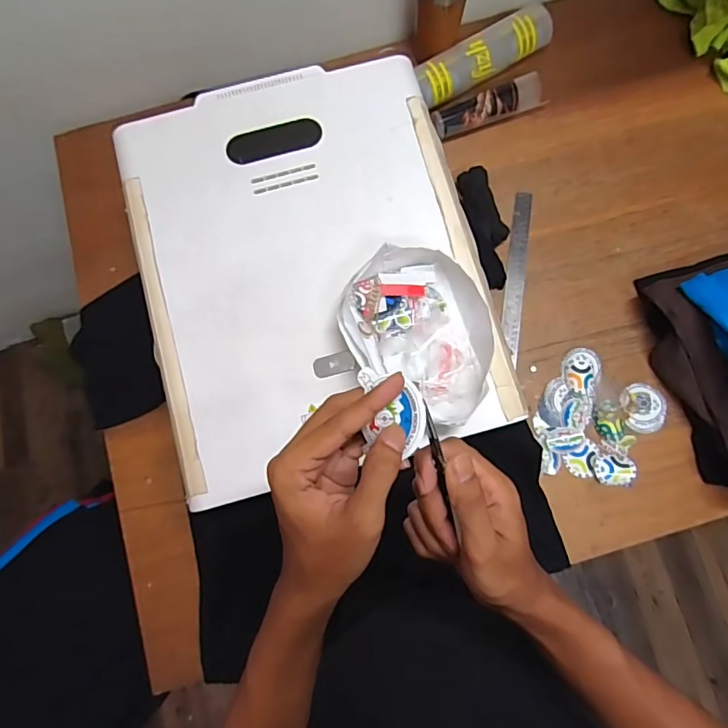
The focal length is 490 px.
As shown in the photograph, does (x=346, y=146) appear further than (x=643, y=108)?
No

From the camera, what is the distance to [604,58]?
0.88 metres

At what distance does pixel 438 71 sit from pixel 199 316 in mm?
551

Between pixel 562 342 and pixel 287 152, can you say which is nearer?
pixel 287 152

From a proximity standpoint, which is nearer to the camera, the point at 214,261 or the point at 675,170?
the point at 214,261

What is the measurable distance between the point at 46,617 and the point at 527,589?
100.8 centimetres

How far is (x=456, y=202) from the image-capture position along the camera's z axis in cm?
62.2

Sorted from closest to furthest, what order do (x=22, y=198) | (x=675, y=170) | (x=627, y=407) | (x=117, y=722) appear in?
(x=627, y=407)
(x=675, y=170)
(x=117, y=722)
(x=22, y=198)

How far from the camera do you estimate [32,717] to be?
90.9 centimetres

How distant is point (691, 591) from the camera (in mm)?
1387

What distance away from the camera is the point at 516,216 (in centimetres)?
78.8

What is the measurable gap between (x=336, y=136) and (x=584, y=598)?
1.37 meters

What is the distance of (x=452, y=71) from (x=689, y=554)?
1.44 meters

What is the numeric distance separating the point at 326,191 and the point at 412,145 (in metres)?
0.12

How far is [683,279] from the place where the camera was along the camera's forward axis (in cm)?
67.9

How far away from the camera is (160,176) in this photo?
0.63 m

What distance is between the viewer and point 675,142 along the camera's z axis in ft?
2.66

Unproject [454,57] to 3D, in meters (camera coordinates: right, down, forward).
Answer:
(0.147, -0.493, 0.807)

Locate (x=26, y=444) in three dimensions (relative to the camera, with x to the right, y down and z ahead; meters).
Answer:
(-1.051, 0.252, 1.532)

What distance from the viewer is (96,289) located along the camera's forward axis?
2.547 feet

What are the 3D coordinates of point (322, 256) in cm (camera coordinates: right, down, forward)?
(-5.0, -12.9, 59.8)

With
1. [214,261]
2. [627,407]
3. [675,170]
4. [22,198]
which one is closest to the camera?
[214,261]

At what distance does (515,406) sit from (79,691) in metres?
1.03
